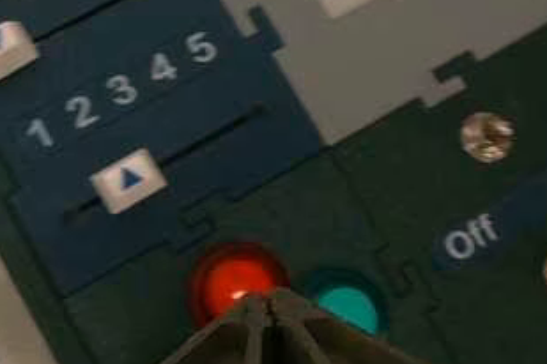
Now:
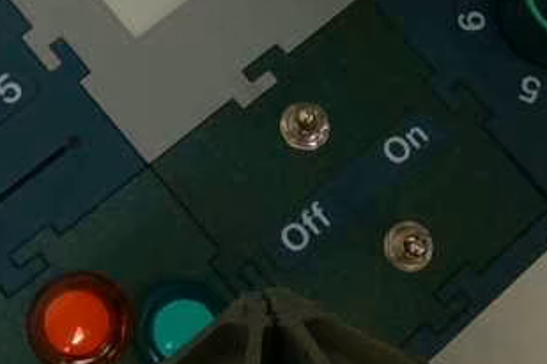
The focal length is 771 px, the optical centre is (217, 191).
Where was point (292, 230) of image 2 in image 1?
[458, 238]
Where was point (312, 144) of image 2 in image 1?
[490, 155]
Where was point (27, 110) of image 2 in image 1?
[216, 72]
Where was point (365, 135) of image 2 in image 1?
[543, 156]
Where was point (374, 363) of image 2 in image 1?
on the gripper
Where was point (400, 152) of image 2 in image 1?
out of view
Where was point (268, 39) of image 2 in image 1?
[461, 43]
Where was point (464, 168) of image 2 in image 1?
out of view
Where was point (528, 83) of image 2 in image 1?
out of view
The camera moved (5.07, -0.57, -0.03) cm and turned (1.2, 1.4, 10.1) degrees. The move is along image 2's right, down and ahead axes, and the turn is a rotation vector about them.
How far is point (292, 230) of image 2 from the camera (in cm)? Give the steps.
Same point in image 1: (458, 238)
Lens distortion: small
Corrected for the turn = (458, 238) rotated by (-1.2, -1.4, -10.1) degrees = (444, 213)
Shift in x = 444 - 292 = 152 px
Pixels from centre = 444 - 217 = 227 px
Depth = (focal length × move right - pixels from centre × move ahead) / shift = (771 × 5.07 - 227 × (-0.03)) / 152 = (3908.97 - (-6.81)) / 152 = 3915.78 / 152 = 25.8 cm
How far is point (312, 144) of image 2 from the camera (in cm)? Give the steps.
Same point in image 1: (490, 155)
Lens distortion: small
Corrected for the turn = (490, 155) rotated by (-1.2, -1.4, -10.1) degrees = (460, 126)
Shift in x = 460 - 312 = 148 px
Pixels from centre = 460 - 217 = 243 px
Depth = (focal length × move right - pixels from centre × move ahead) / shift = (771 × 5.07 - 243 × (-0.03)) / 148 = (3908.97 - (-7.29)) / 148 = 3916.26 / 148 = 26.5 cm
